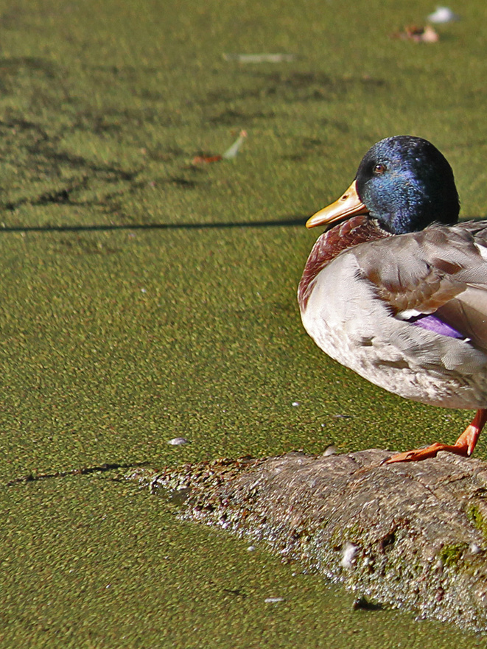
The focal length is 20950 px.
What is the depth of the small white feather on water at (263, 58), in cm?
1831.7
